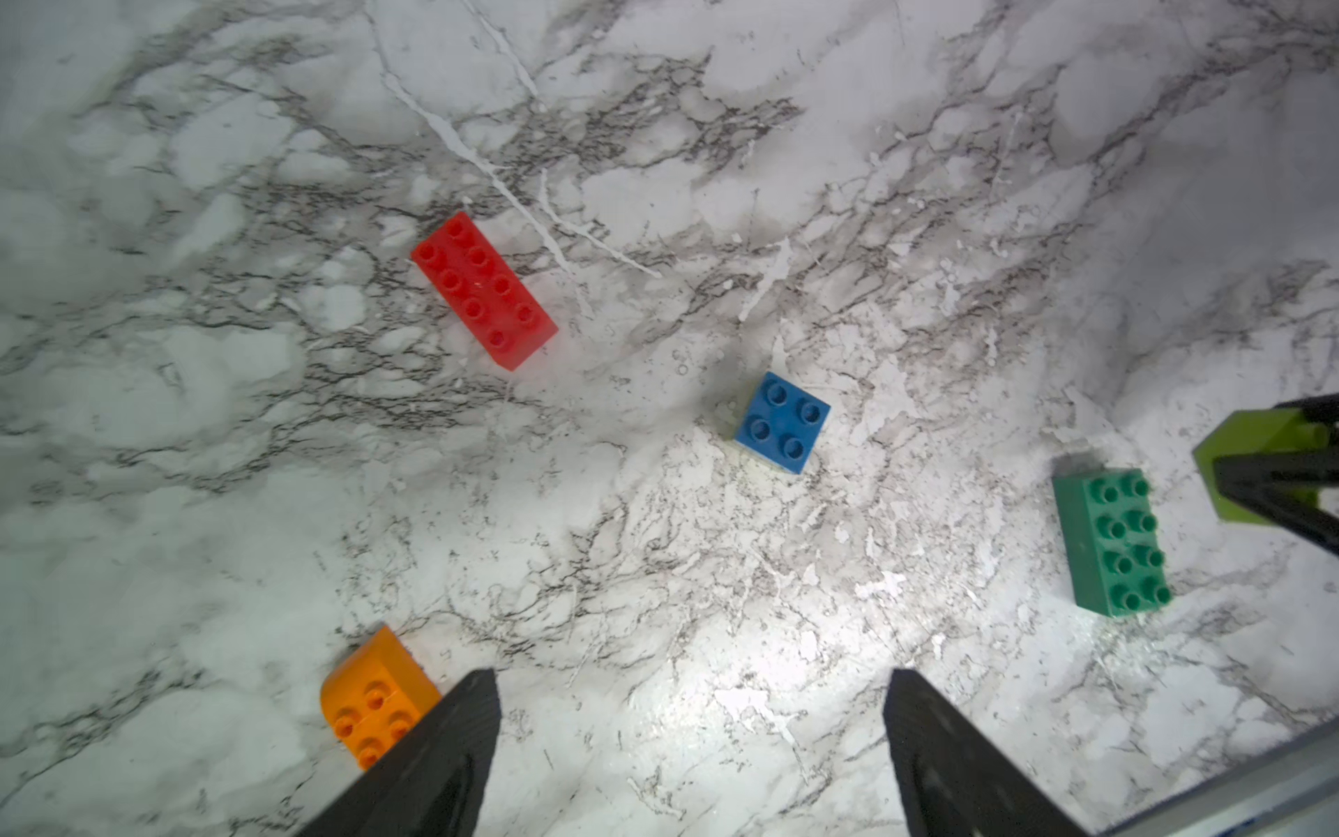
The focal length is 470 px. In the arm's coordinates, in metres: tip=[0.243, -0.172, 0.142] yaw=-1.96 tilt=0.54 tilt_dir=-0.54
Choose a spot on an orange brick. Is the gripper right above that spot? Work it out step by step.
Orange brick: pixel (379, 692)
Spot straight below the gripper: (660, 557)
Error right in the picture ≈ -0.121 m
Error up in the picture ≈ -0.048 m
Picture right, in the arm's axes = (cos(yaw), sin(yaw)) = (cos(-1.96), sin(-1.96)) = (-0.379, -0.925)
Picture up, in the arm's axes = (-sin(yaw), cos(yaw)) = (0.925, -0.379)
Move = error right × picture right + error up × picture up = -0.121 × (-0.379, -0.925) + (-0.048) × (0.925, -0.379) = (0.001, 0.130) m
Goal = tip + move = (0.243, -0.172) + (0.001, 0.130) = (0.244, -0.042) m
Length of the move = √(0.001² + 0.130²) = 0.130 m
Lined up (within 0.02 m)? 0.130 ≥ 0.02, so no
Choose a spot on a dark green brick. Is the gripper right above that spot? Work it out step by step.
Dark green brick: pixel (1109, 524)
Spot straight below the gripper: (660, 557)
Error right in the picture ≈ 0.208 m
Error up in the picture ≈ 0.015 m
Picture right, in the arm's axes = (cos(yaw), sin(yaw)) = (cos(-1.96), sin(-1.96)) = (-0.379, -0.925)
Picture up, in the arm's axes = (-sin(yaw), cos(yaw)) = (0.925, -0.379)
Move = error right × picture right + error up × picture up = 0.208 × (-0.379, -0.925) + 0.015 × (0.925, -0.379) = (-0.065, -0.198) m
Goal = tip + move = (0.243, -0.172) + (-0.065, -0.198) = (0.178, -0.370) m
Length of the move = √((-0.065)² + (-0.198)²) = 0.208 m
Lined up (within 0.02 m)? 0.208 ≥ 0.02, so no
